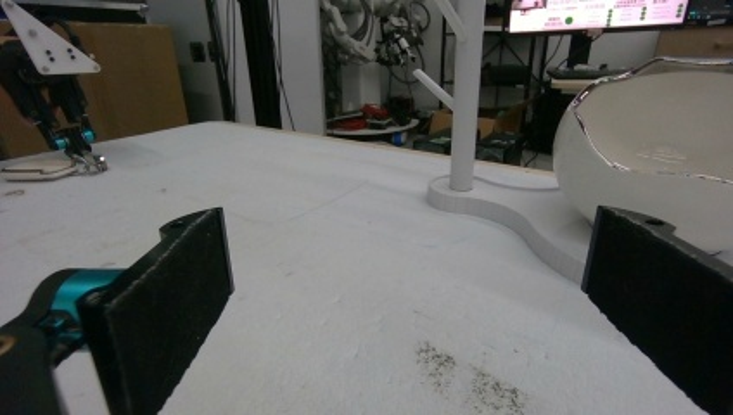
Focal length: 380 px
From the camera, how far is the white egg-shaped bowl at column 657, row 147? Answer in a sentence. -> The white egg-shaped bowl at column 657, row 147 has a depth from the camera of 26.9 cm.
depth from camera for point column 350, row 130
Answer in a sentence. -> Point column 350, row 130 lies at roughly 295.1 cm from the camera.
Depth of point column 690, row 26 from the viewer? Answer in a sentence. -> From the viewpoint of this photo, point column 690, row 26 is 130.0 cm away.
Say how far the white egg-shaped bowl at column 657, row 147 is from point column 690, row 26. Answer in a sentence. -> The real-world distance between the white egg-shaped bowl at column 657, row 147 and point column 690, row 26 is approximately 149.8 cm.
